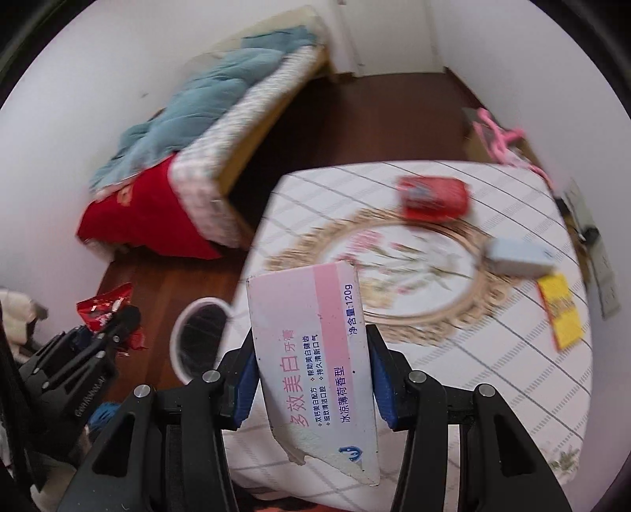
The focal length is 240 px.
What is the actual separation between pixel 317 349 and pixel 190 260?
126.3cm

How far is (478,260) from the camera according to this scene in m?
0.28

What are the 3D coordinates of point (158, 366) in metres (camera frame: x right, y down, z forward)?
(-0.722, 0.463, 0.898)

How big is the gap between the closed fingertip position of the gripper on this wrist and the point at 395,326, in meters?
0.18

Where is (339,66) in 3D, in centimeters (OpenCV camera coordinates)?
(25.8, -200.9, 180.2)

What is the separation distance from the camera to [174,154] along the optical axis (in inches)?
28.59

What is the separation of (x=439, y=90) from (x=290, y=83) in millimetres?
1280

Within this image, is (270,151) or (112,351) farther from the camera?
(270,151)

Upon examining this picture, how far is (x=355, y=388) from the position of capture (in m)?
0.09

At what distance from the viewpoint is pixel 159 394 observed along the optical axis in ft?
0.20

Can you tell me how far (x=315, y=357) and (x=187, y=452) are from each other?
0.06m

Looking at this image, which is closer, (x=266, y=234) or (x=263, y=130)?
(x=266, y=234)

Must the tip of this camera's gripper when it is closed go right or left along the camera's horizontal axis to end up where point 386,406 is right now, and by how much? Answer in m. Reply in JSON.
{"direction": "right", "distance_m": 0.023}

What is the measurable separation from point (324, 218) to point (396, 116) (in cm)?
135.4

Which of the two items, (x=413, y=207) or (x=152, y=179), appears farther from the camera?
(x=152, y=179)

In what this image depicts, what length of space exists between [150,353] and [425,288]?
1230 mm

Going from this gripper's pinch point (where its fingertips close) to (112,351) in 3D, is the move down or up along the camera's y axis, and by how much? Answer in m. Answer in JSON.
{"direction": "down", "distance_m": 0.031}

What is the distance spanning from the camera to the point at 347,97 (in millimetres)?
1636

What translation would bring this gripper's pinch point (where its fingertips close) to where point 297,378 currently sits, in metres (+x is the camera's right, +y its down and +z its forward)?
(-0.007, 0.006, -0.044)

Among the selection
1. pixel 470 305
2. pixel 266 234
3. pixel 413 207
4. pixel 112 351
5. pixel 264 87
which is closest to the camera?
pixel 112 351

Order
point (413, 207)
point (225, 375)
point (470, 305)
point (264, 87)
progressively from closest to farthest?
point (225, 375) < point (470, 305) < point (413, 207) < point (264, 87)

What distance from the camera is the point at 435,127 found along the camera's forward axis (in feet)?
3.70

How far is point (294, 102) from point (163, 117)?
1.49 metres

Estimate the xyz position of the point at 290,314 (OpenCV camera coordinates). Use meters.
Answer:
(-0.009, 0.017, 0.089)

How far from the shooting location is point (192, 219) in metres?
0.78

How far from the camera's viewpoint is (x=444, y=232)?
0.32 metres

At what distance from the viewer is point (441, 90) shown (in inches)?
54.01
